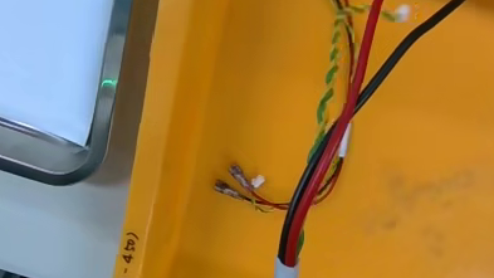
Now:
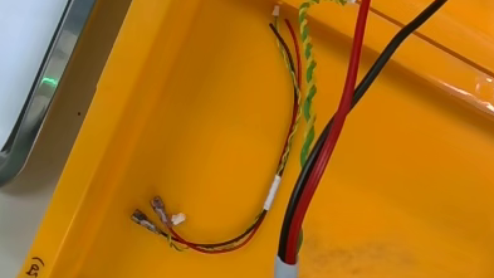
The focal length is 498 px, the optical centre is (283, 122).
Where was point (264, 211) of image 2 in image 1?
[341, 159]
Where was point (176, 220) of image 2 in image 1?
[256, 183]
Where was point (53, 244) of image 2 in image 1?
[142, 218]
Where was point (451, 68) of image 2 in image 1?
out of view
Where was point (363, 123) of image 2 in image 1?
[426, 49]
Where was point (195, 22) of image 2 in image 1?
out of view
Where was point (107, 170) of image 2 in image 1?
[179, 141]
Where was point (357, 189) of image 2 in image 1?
[433, 119]
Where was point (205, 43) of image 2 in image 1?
[249, 1]
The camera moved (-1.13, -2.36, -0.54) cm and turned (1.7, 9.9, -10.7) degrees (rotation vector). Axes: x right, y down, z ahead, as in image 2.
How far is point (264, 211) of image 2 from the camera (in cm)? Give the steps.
In image 1: (341, 159)
Lens distortion: small
Without the rotation = (341, 159) rotated by (-1.7, -9.9, 10.7) degrees = (246, 176)
Disparity in y = 176 - 211 = -35 px
Pixels from centre = 176 - 122 = 54 px
Depth = (focal length · move down - pixels from centre · move ahead) / disparity = (498 · (-2.36) - 54 · (-0.54)) / (-35) = (-1175.28 - (-29.16)) / (-35) = -1146.12 / (-35) = 32.7 cm
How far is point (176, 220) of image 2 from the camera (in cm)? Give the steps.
In image 1: (256, 183)
Lens distortion: small
Without the rotation = (256, 183) rotated by (-1.7, -9.9, 10.7) degrees = (155, 185)
Disparity in y = 185 - 220 = -35 px
Pixels from centre = 185 - 122 = 63 px
Depth = (focal length · move down - pixels from centre · move ahead) / disparity = (498 · (-2.36) - 63 · (-0.54)) / (-35) = (-1175.28 - (-34.02)) / (-35) = -1141.26 / (-35) = 32.6 cm
